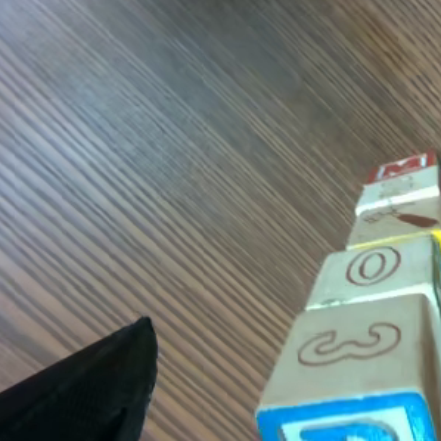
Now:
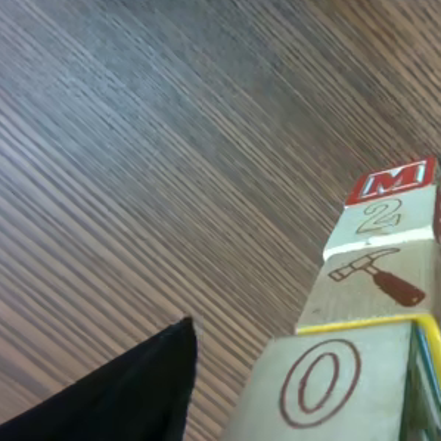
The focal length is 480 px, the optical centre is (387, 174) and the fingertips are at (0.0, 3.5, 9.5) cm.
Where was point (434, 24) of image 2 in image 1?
[432, 46]
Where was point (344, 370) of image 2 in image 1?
[389, 259]
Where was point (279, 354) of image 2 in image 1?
[340, 258]
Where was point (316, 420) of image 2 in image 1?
[375, 281]
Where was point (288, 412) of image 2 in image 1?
[354, 279]
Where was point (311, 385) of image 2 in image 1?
[368, 267]
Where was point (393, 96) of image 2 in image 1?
[399, 103]
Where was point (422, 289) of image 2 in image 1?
[435, 219]
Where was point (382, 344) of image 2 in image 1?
[413, 245]
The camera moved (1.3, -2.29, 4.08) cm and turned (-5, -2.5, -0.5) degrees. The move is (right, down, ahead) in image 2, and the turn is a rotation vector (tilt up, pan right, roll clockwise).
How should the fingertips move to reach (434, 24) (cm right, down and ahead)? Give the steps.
Same point in image 1: (432, 46)
Lens distortion: small
Without the rotation = (432, 46) rotated by (5, 2.5, 0.5) degrees = (456, 0)
Shift in y = 0 - 24 = -24 px
Pixels from centre = 0 - 174 = -174 px
Depth = (focal length × move down - pixels from centre × move ahead) / shift = (480 × (-2.29) - (-174) × 4.08) / (-24) = (-1099.2 - (-709.92)) / (-24) = -389.28 / (-24) = 16.2 cm
Right of the camera = (x - centre x) × depth / focal length = (434 - 387) × 16.2 / 480 = 1.6 cm
Down from the camera = (y - centre y) × depth / focal length = (24 - 174) × 16.2 / 480 = -5.1 cm
Offset = (right, down, depth) - fingertips = (1.6, -5.1, 16.2) - (0.0, 3.5, 9.5) = (1.6, -8.6, 6.7) cm
Between the fingers? no
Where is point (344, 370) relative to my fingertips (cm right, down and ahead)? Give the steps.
Same point in image 1: (389, 259)
Lens distortion: small
Without the rotation = (389, 259) rotated by (5, 2.5, 0.5) degrees = (409, 217)
Shift in y = 217 - 370 = -153 px
Pixels from centre = 217 - 174 = 43 px
Depth = (focal length × move down - pixels from centre × move ahead) / shift = (480 × (-2.29) - 43 × 4.08) / (-153) = (-1099.2 - 175.44) / (-153) = -1274.64 / (-153) = 8.3 cm
Right of the camera = (x - centre x) × depth / focal length = (344 - 387) × 8.3 / 480 = -0.7 cm
Down from the camera = (y - centre y) × depth / focal length = (370 - 174) × 8.3 / 480 = 3.4 cm
Offset = (right, down, depth) - fingertips = (-0.7, 3.4, 8.3) - (0.0, 3.5, 9.5) = (-0.7, -0.1, -1.2) cm
Between the fingers? yes
